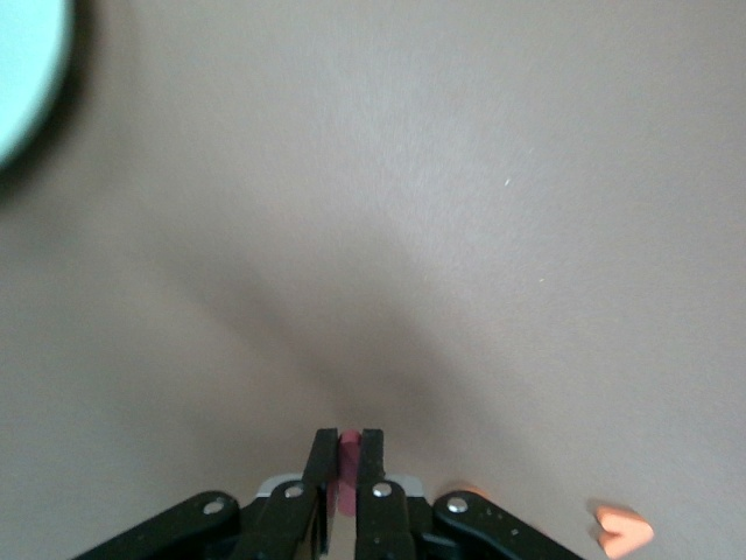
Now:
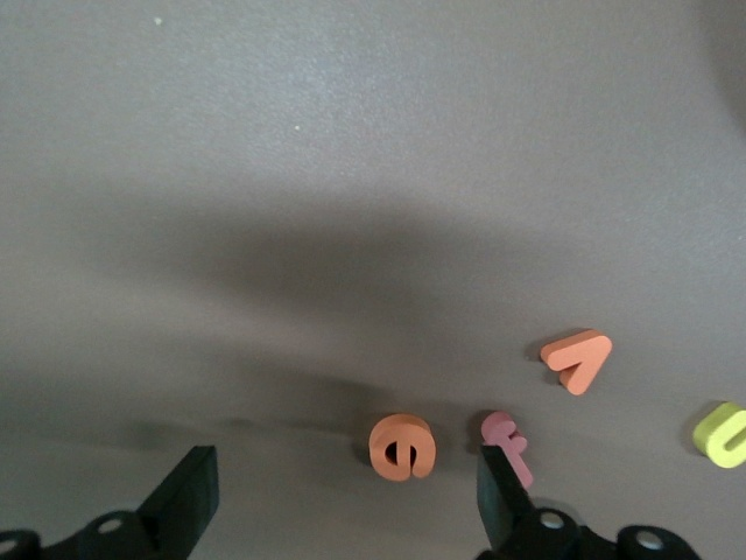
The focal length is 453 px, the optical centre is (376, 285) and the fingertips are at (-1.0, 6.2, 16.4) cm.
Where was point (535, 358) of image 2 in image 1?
[591, 511]
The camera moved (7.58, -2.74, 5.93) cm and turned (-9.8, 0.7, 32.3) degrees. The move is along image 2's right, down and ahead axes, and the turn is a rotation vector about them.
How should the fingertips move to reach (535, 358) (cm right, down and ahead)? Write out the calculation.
Match in image 1: (591, 511)
Lens distortion: small
Without the rotation = (591, 511) rotated by (9.8, -0.7, -32.3) degrees = (638, 287)
Disparity in x = 638 - 535 = 103 px
Pixels from centre = 638 - 376 = 262 px
Depth = (focal length * move right - pixels from centre * move ahead) / disparity = (453 * 7.58 - 262 * 5.93) / 103 = (3433.74 - 1553.66) / 103 = 1880.08 / 103 = 18.3 cm
Right of the camera = (x - centre x) * depth / focal length = (535 - 376) * 18.3 / 453 = 6.4 cm
Down from the camera = (y - centre y) * depth / focal length = (358 - 285) * 18.3 / 453 = 2.9 cm
From the fingertips = (right, down, depth) - fingertips = (6.4, 2.9, 18.3) - (-1.0, 6.2, 16.4) = (7.4, -3.3, 1.9) cm
If I closed now, would that point be between the fingertips? no
